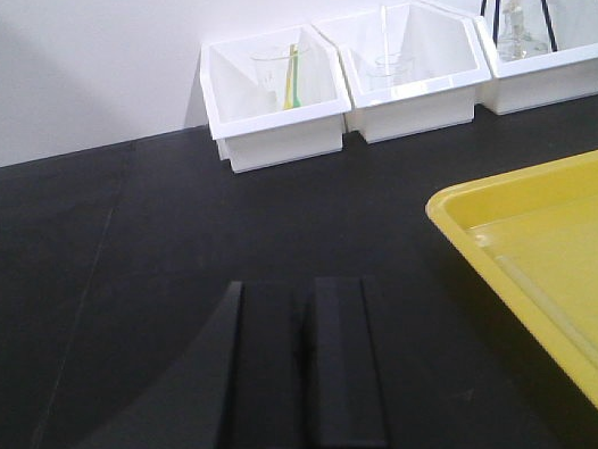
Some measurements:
Q1. For this image, determine the depth of the point at (x=138, y=71).
[A] 776 millimeters
[B] 369 millimeters
[C] 84 millimeters
[D] 176 millimeters
A1. A

Q2. I'm trying to tell which is farther from the camera, the point at (x=595, y=255) or the point at (x=438, y=422).
[A] the point at (x=438, y=422)
[B] the point at (x=595, y=255)
A2. B

Q3. I'm trying to tell which is farther from the camera, the point at (x=244, y=389) or the point at (x=86, y=32).
[A] the point at (x=244, y=389)
[B] the point at (x=86, y=32)
A3. B

